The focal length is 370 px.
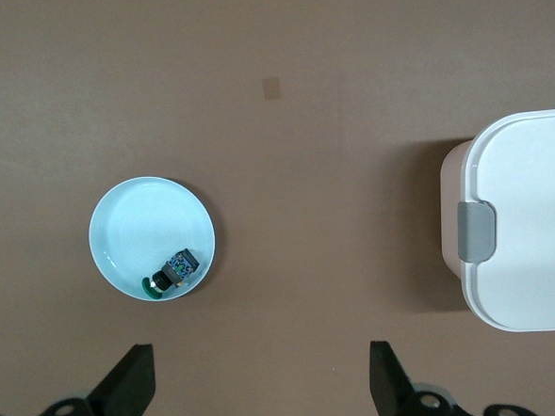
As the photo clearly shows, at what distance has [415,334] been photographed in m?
0.55

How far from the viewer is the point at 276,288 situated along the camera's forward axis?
55.4 centimetres

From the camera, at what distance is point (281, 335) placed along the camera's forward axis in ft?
1.85

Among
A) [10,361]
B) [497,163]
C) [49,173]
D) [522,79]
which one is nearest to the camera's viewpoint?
[497,163]

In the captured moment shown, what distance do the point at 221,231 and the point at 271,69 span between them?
244 millimetres

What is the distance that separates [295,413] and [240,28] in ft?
1.93

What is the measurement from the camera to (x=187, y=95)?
20.62 inches

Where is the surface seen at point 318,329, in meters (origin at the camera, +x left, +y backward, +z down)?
(-0.064, -0.558, 0.188)

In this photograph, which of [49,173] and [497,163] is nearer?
[497,163]

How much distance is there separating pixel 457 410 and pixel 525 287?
1.128ft

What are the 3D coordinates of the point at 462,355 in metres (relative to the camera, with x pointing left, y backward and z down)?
(-0.286, -0.551, 0.228)

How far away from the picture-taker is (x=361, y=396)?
569mm

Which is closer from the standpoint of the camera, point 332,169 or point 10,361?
point 332,169

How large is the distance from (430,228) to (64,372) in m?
0.62

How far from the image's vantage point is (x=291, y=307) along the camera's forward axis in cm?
55.6

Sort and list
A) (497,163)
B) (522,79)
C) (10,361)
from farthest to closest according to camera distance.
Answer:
(10,361), (522,79), (497,163)

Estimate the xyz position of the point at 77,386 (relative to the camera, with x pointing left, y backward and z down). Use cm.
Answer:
(32.3, -59.2, 28.9)

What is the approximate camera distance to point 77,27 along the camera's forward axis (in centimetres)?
52.0

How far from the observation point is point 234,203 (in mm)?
541

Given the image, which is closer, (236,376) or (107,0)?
(107,0)

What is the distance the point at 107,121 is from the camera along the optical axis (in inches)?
21.05

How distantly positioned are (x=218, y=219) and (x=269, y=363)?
9.48 inches

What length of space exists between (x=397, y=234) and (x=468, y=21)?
31.1 cm
